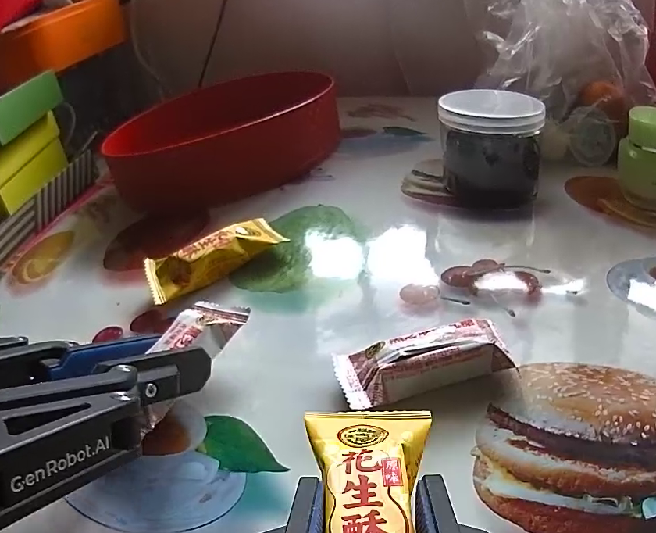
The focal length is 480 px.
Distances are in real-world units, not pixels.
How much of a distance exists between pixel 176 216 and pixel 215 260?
0.11 meters

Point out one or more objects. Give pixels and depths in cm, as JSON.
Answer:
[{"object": "gold peanut-candy packet", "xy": [371, 506], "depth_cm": 10.4}]

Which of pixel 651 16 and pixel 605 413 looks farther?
pixel 651 16

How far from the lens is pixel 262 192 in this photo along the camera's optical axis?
36.6cm

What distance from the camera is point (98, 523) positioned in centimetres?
15.8

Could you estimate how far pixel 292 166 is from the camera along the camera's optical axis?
1.215ft

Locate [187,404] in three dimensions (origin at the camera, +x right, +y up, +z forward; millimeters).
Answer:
(-64, -60, 203)

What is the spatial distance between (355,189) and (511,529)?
257mm

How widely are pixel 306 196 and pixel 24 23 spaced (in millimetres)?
431

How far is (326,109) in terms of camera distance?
0.39 m

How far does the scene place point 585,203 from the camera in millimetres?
288

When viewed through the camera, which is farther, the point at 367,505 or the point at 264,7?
the point at 264,7

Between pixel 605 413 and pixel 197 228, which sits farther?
pixel 197 228

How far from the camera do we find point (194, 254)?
0.883ft

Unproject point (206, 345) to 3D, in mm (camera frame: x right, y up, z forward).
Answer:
(-52, -32, 198)

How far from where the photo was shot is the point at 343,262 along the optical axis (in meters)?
0.27

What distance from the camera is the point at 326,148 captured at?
0.40 meters

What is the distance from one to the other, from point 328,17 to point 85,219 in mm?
357
